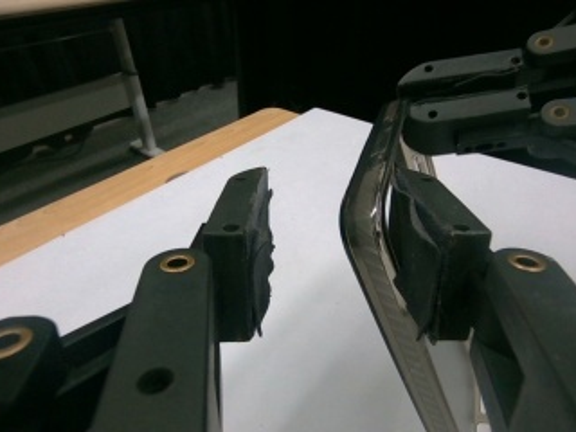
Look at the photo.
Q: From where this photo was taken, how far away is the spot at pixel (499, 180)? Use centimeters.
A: Approximately 42.8 centimeters
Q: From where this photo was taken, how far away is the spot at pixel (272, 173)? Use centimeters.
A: Approximately 46.3 centimeters
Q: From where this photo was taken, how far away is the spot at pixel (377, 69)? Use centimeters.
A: Approximately 125.9 centimeters
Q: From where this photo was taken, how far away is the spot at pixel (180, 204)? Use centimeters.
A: Approximately 41.7 centimeters
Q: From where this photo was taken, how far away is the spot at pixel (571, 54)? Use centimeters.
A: Approximately 12.8 centimeters
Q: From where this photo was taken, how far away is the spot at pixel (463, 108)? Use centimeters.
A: Approximately 12.7 centimeters
